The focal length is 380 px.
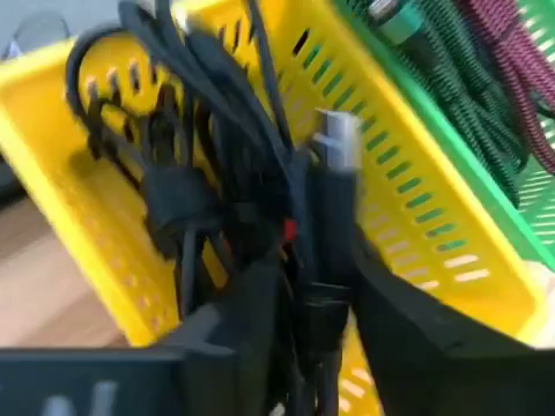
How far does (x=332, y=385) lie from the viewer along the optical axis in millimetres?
92

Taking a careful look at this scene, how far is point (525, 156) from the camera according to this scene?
6.83 inches

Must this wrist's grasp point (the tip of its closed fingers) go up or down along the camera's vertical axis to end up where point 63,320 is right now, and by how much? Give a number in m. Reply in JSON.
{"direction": "down", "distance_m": 0.019}

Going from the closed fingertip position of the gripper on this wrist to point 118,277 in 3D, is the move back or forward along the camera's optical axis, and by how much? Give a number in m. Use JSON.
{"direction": "back", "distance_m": 0.021}

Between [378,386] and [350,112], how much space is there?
0.327ft

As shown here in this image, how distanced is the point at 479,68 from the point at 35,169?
0.160m

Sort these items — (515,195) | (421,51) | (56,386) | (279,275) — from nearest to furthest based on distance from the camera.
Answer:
(56,386) → (279,275) → (421,51) → (515,195)

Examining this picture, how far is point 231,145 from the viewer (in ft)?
0.349

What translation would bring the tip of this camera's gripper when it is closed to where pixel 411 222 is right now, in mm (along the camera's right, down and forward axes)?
(42, -14, 40)

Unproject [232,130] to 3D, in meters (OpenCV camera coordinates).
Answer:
(-0.012, -0.022, 0.105)

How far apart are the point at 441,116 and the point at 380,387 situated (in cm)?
9.3

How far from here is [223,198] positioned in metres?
0.107

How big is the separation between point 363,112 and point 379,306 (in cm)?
8.4

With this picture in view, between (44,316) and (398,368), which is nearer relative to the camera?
(398,368)

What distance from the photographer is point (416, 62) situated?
0.129m

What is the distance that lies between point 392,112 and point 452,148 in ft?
0.081

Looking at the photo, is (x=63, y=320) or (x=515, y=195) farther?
(x=515, y=195)

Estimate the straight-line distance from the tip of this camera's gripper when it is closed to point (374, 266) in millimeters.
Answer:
18

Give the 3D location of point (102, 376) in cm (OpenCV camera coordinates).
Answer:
(-1.7, 1.6, 3.6)

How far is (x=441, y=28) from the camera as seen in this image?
137 millimetres

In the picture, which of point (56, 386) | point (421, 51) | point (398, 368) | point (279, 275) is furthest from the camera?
point (421, 51)

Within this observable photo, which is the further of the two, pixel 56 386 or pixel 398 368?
pixel 398 368

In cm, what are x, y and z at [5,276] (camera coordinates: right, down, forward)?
(-9.4, 2.4, 12.9)

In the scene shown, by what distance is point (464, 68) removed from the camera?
0.489ft

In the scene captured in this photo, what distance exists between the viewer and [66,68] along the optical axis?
0.096m

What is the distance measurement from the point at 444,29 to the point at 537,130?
0.070 metres

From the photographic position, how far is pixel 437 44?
13.3cm
